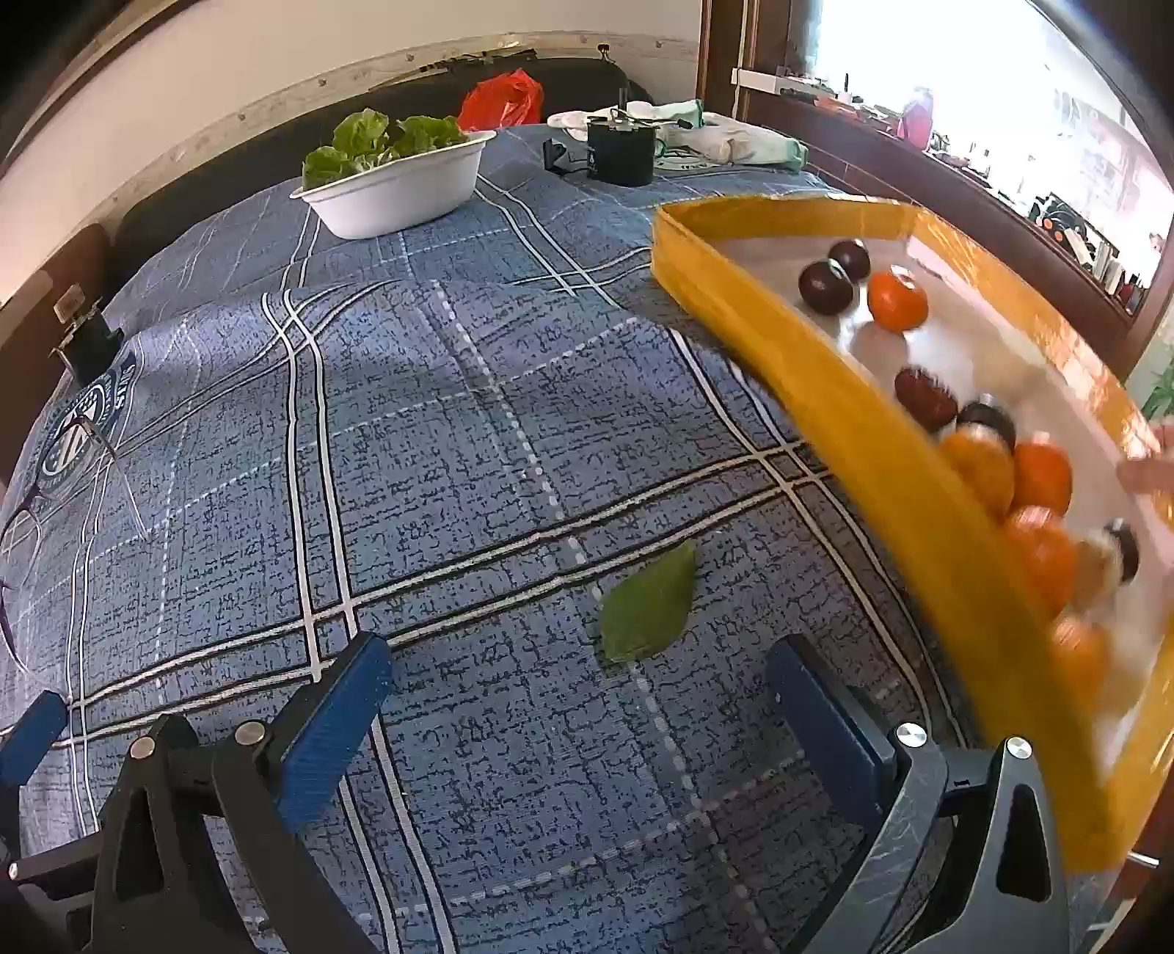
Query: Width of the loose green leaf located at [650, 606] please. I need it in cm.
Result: 2.2 centimetres.
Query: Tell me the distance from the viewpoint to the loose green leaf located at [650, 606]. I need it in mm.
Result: 119 millimetres.
